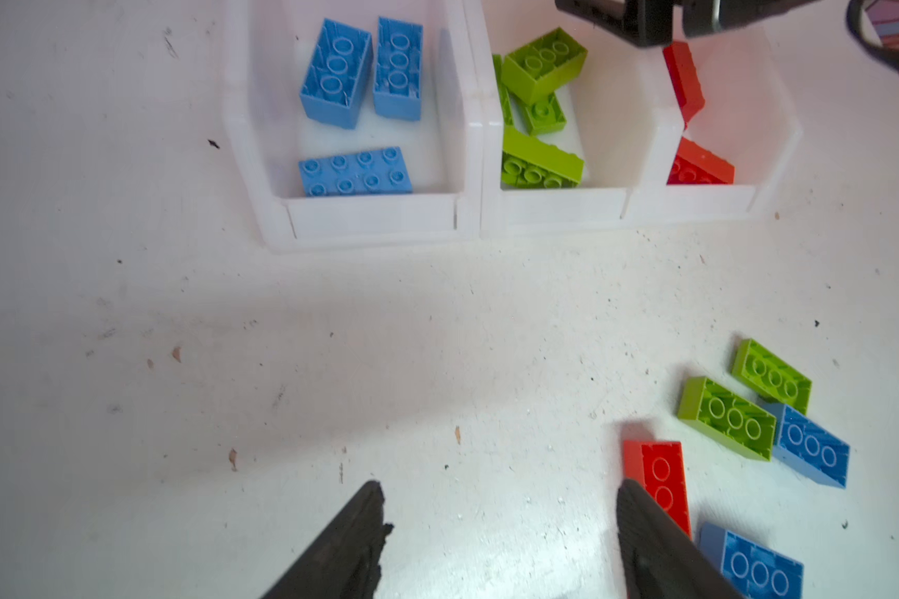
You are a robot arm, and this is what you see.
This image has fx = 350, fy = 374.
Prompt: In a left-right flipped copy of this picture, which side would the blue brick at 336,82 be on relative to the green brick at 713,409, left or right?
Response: right

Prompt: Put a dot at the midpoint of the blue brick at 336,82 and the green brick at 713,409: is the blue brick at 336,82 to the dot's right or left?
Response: left

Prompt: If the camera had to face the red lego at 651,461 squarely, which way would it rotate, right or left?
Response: right

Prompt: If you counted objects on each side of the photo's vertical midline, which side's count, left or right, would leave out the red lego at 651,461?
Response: left

